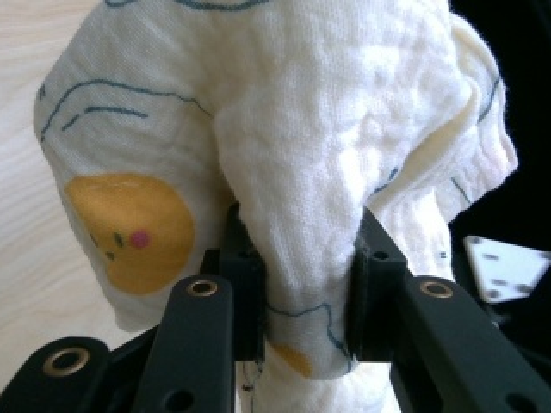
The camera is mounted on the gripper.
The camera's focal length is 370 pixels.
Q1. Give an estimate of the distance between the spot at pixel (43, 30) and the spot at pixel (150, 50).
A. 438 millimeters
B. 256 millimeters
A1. B

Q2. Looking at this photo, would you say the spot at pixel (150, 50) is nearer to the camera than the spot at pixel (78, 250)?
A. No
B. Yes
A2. B

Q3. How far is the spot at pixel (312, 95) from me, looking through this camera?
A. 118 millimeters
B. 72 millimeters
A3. B

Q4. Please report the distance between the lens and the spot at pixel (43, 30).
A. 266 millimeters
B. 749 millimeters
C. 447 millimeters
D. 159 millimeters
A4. A

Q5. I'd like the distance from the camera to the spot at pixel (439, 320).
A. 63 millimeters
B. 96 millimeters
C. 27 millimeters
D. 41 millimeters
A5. A

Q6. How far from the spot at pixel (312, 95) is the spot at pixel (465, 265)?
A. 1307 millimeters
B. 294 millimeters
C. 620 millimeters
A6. B

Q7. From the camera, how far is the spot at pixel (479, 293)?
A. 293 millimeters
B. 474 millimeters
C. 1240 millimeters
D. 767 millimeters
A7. A

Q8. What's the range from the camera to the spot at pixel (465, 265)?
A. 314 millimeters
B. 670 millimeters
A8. A

